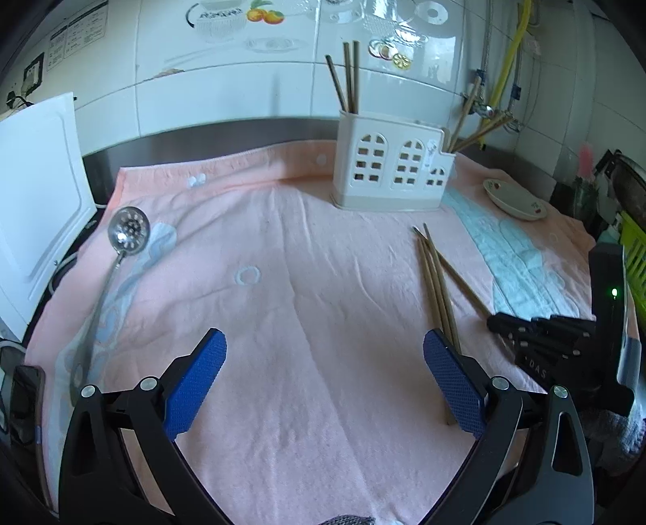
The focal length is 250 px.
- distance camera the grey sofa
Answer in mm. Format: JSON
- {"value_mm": null}
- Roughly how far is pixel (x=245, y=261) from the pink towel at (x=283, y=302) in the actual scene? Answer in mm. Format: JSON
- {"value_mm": 72}
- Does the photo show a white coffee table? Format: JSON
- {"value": false}
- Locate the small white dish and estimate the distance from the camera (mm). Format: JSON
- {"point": [515, 199], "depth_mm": 490}
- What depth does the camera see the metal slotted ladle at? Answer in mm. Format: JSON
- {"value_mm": 240}
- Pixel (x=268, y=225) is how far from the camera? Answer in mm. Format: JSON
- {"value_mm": 314}
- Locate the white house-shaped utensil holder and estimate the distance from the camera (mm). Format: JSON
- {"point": [390, 171], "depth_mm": 335}
